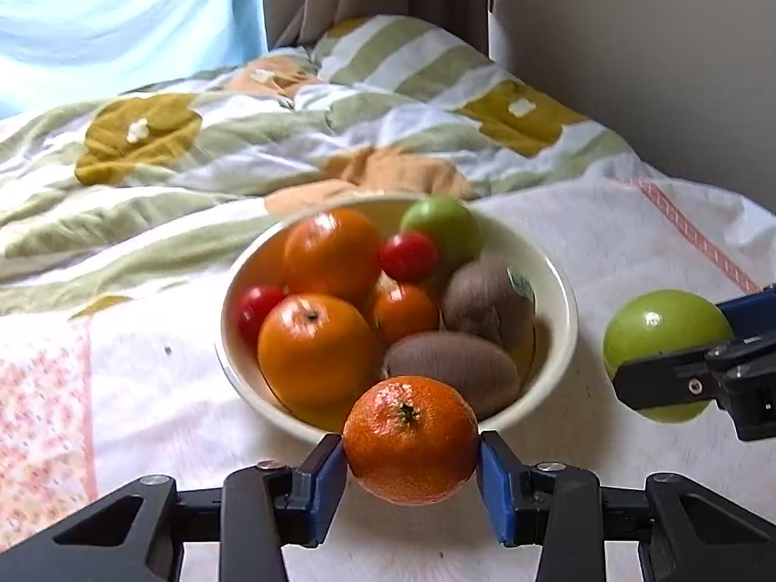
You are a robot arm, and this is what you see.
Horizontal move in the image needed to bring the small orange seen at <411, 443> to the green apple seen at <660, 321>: right.
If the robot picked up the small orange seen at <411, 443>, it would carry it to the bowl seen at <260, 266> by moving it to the left in the frame.
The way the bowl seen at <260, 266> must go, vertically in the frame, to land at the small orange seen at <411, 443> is down.
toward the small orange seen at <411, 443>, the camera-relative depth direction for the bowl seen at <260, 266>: closer
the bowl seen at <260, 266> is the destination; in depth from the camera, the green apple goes farther
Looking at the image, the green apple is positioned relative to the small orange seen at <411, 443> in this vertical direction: up.
